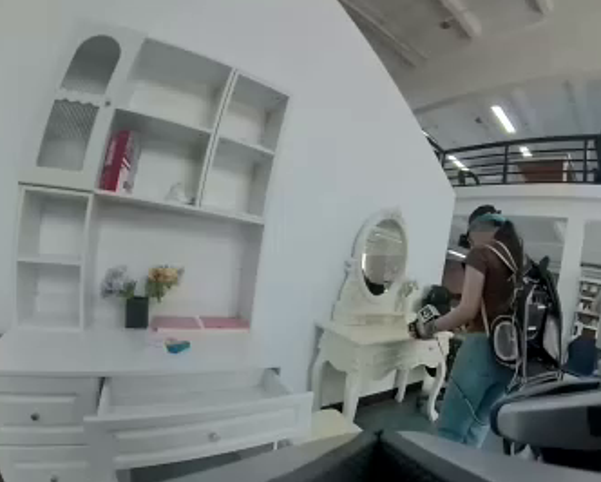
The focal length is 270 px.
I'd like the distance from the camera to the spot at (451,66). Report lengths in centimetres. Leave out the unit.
404.2
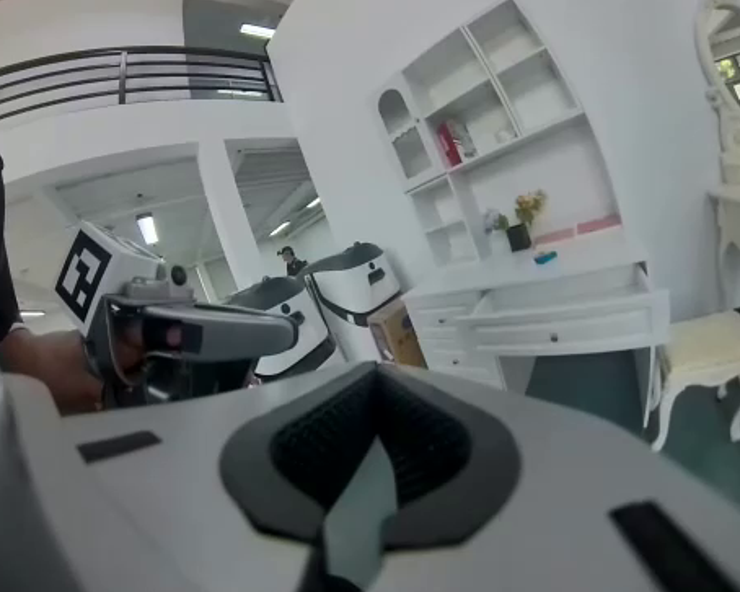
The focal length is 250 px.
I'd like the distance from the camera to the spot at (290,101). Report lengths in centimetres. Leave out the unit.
192.6
